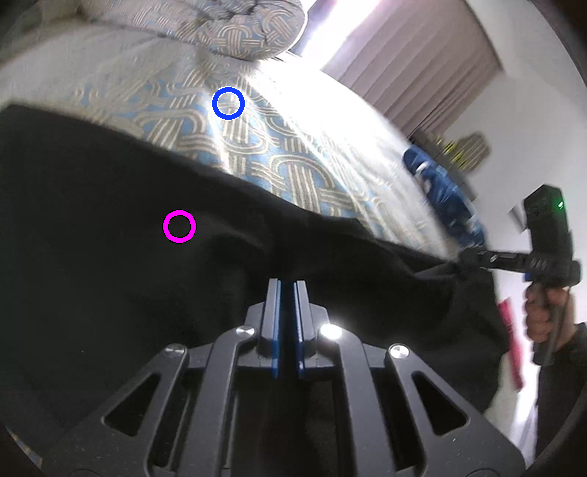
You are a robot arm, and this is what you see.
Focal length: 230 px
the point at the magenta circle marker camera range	4.2 inches
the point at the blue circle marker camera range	8.0 inches
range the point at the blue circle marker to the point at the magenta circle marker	6.5 inches
